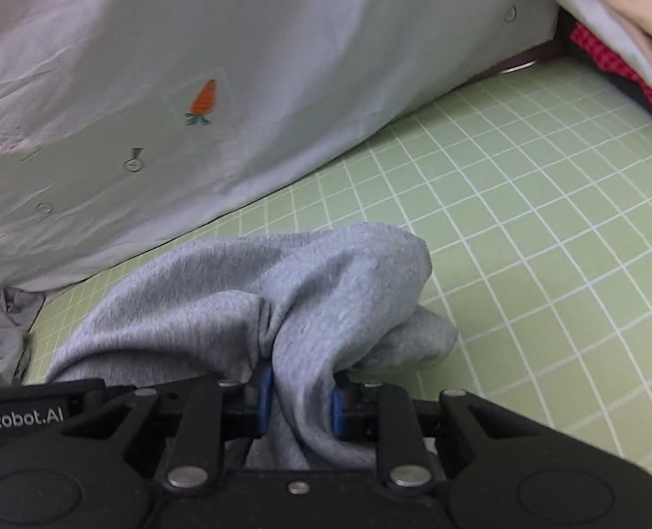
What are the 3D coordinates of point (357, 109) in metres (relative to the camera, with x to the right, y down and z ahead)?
(0.040, -0.189, 0.439)

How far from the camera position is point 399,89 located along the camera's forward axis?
422 millimetres

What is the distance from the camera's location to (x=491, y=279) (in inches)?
11.53

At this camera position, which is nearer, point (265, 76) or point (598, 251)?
point (598, 251)

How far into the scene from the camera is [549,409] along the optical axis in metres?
0.211

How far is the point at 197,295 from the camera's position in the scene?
0.455ft

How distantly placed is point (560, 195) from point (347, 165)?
261mm

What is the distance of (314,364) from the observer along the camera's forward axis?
4.47 inches

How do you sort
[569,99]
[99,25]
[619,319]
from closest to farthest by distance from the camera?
[619,319] → [99,25] → [569,99]

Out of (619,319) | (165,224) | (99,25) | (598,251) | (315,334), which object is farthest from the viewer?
(165,224)

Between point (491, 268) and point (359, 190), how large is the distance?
0.188 metres

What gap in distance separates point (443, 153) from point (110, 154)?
0.434m

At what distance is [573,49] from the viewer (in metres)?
0.410

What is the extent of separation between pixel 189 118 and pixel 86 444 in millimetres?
461

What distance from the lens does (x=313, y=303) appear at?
13.2 cm

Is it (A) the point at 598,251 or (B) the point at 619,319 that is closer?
(B) the point at 619,319

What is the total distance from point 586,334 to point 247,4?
440mm

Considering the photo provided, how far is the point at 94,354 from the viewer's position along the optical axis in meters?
0.120

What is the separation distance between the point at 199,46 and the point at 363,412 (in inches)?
16.58

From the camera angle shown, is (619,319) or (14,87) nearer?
(619,319)

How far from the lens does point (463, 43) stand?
39.3cm

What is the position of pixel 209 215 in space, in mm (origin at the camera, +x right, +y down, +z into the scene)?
(-165, -71, 522)

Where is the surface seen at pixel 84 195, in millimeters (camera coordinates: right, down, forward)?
(-367, -108, 491)
